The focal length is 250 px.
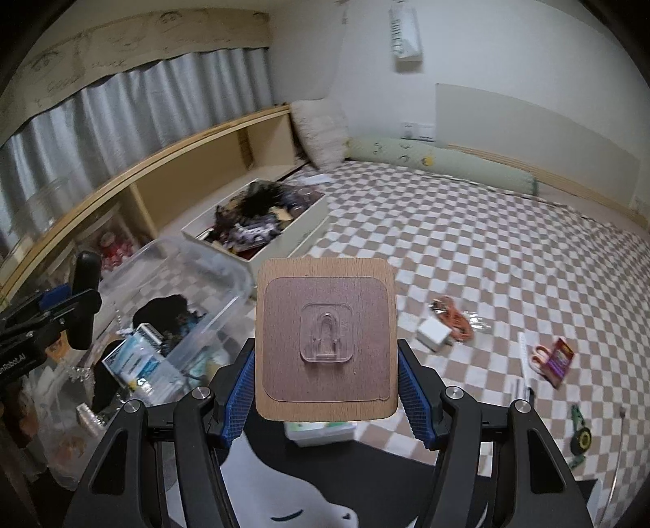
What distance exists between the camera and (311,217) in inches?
24.04

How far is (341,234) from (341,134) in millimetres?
654

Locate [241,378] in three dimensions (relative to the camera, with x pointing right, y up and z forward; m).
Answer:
(-0.030, -0.036, 0.082)

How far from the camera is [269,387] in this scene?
3.65 inches

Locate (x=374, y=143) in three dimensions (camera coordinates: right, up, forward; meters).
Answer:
(0.218, 0.605, 0.996)

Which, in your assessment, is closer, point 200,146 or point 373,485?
point 373,485

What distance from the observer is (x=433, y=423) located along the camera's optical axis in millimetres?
61

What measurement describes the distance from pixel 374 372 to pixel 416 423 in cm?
2.8

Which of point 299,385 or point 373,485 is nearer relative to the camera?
point 299,385

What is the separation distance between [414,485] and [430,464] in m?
0.035

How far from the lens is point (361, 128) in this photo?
106.2 centimetres

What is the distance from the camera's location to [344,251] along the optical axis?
598mm

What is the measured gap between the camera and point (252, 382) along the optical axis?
3.65 inches

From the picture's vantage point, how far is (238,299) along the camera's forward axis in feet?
1.005

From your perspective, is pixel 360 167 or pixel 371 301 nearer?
pixel 371 301

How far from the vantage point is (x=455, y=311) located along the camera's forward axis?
41.9 centimetres

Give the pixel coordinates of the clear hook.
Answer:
[325,339]

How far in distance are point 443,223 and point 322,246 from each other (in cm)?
34.4
